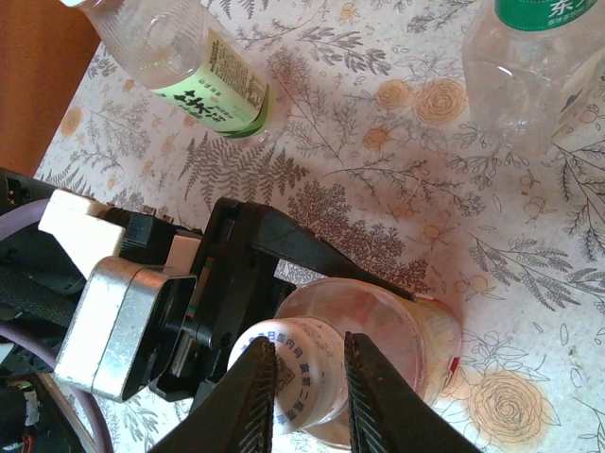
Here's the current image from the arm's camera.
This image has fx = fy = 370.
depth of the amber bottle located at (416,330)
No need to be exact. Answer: 5 inches
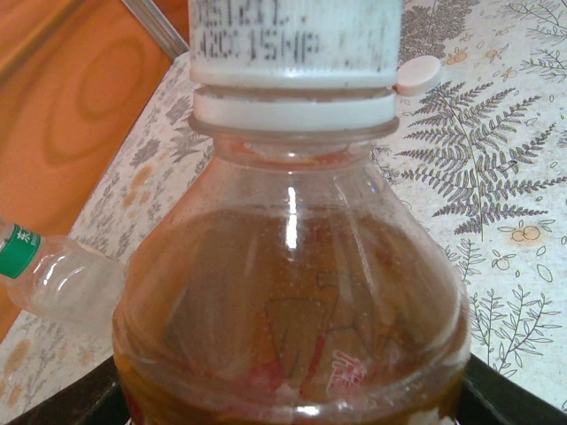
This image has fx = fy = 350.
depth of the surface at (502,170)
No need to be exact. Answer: 9 inches
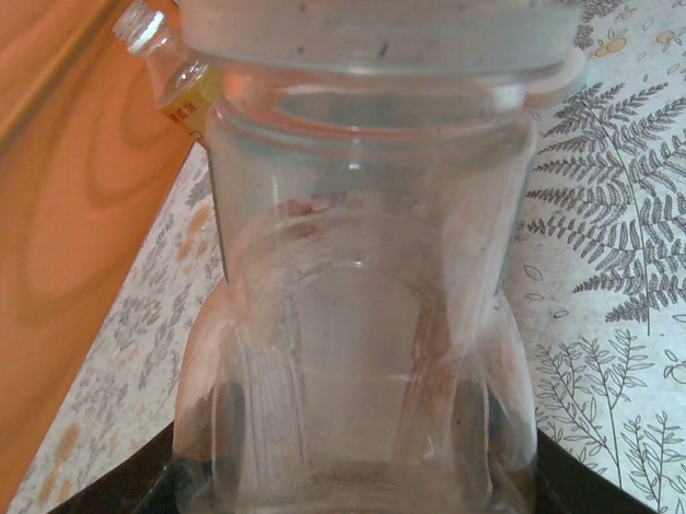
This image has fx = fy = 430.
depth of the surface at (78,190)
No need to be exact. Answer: 22 inches
